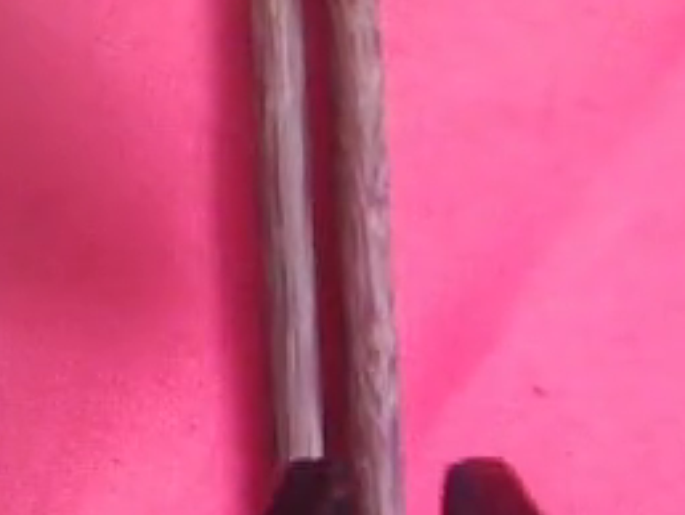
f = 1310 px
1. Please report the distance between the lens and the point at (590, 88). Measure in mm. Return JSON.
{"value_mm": 143}
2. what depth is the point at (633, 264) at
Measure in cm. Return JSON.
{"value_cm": 14.6}
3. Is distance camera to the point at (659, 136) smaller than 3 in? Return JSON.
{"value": false}
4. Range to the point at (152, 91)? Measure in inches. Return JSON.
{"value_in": 5.5}
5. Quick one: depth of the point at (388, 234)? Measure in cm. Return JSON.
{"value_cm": 14.4}
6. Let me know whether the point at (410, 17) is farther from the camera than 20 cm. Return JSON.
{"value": false}
